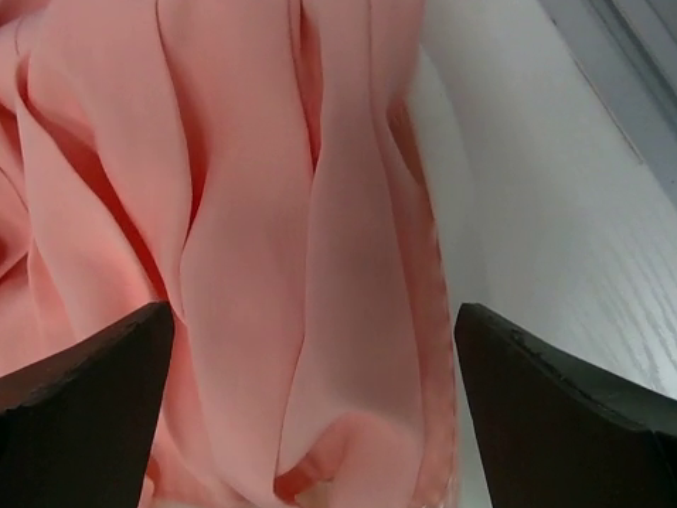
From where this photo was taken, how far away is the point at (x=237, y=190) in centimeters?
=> 20.0 centimetres
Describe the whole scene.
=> Soft pink cloth hangs or lies in long folds across the left and middle of the view, beside a smooth whitish surface on the right. A grey strip runs diagonally across the upper right corner. Two dark gripper fingers come in from the lower left and lower right.
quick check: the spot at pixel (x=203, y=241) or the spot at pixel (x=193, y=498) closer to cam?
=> the spot at pixel (x=203, y=241)
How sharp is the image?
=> It is rather soft and slightly blurry, with little fine detail.
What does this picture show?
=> A piece of pink fabric lies in loose folds on a pale surface, with two dark gripper fingers reaching in from the sides.
